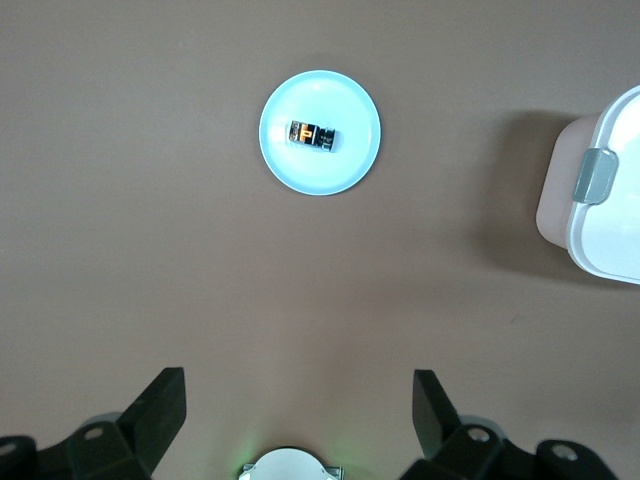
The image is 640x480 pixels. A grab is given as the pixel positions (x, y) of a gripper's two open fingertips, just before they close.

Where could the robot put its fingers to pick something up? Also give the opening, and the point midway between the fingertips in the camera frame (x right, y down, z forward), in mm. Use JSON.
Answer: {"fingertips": [[308, 152], [316, 119]], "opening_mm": 51, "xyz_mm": [-17, -167, 599]}

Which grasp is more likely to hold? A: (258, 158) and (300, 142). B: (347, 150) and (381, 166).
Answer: B

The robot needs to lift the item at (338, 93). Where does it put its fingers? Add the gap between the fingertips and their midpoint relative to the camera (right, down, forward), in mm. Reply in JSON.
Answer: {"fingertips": [[348, 119], [383, 121]], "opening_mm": 55, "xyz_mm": [66, -191, 598]}

